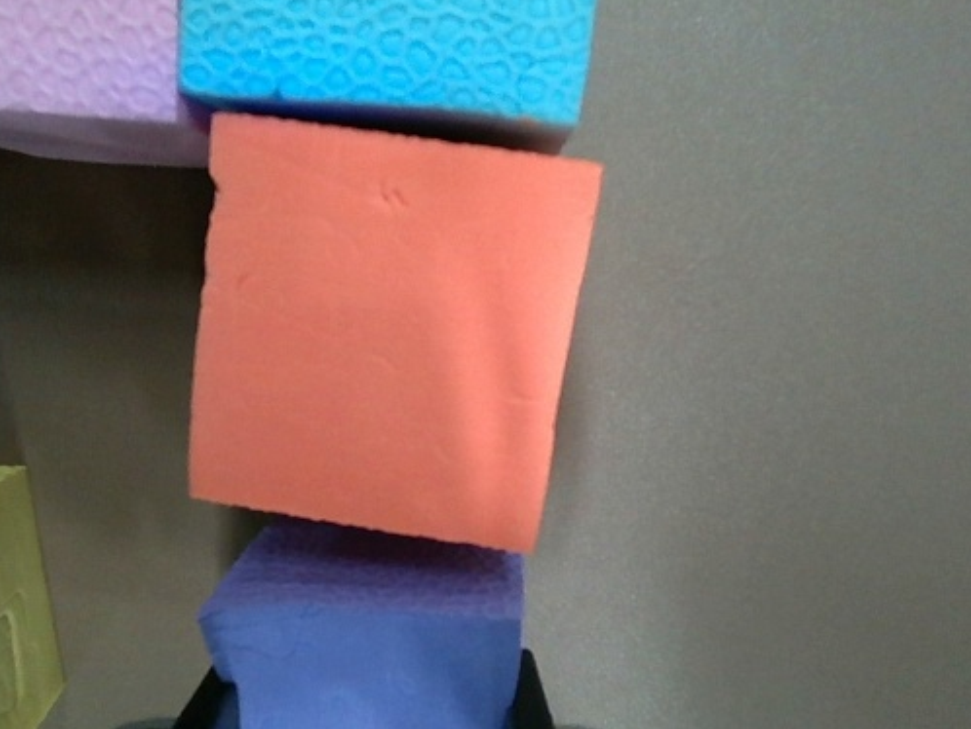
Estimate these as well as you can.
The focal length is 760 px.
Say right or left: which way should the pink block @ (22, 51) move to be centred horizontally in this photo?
Right.
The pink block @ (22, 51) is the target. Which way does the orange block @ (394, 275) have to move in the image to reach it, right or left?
Left.
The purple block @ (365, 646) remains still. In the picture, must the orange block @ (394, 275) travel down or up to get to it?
Down.
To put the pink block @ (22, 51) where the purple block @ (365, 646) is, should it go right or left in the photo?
Right.
